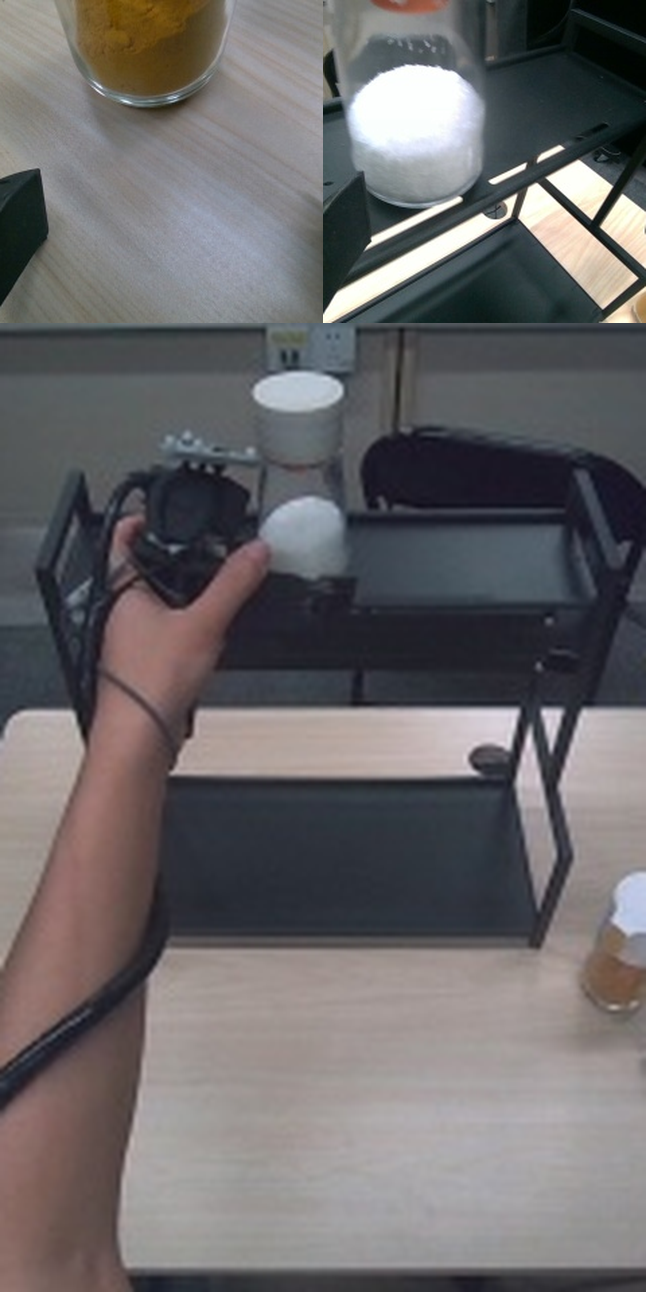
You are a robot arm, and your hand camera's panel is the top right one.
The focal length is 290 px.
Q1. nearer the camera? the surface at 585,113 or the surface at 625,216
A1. the surface at 585,113

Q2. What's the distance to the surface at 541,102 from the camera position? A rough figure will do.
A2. 223 mm

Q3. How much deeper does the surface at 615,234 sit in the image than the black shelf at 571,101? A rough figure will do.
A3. 270 mm

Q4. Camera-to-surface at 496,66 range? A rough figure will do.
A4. 257 mm

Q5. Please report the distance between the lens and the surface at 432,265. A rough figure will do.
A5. 415 mm

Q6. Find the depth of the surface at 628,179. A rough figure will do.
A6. 277 mm

